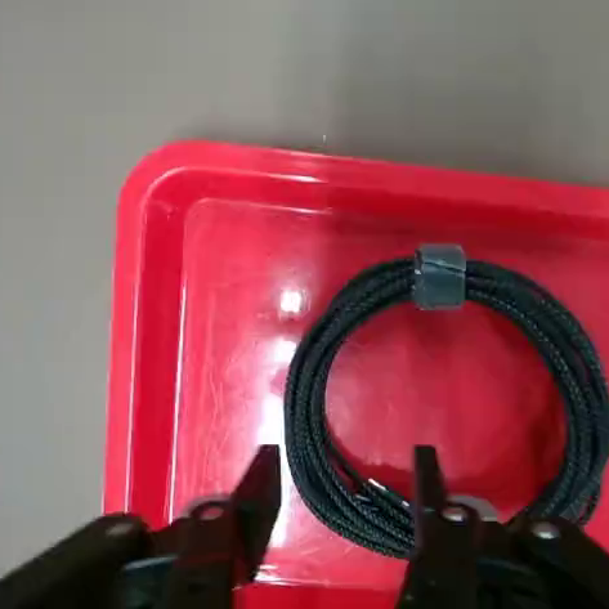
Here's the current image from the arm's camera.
- Give the straight-line distance between the red tray located at (240, 238) and the tool tip. Answer in a sentence.
- I estimate 6.2 inches.
